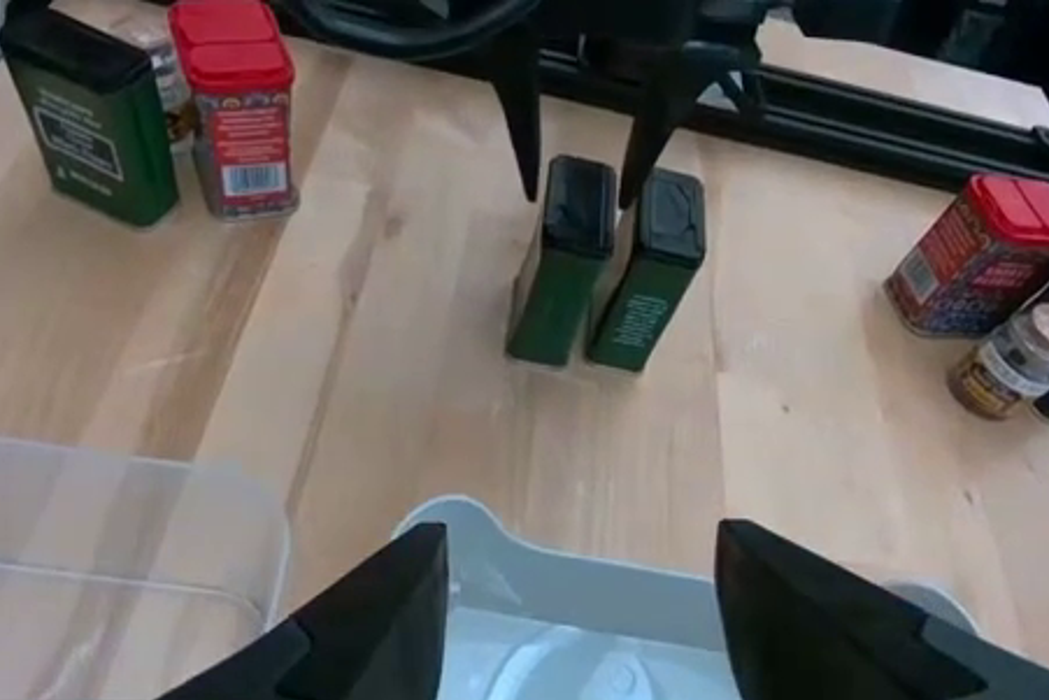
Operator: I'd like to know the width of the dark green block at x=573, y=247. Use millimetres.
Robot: I'd estimate 29 millimetres.
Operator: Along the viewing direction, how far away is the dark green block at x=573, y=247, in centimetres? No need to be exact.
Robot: About 31 centimetres from the camera.
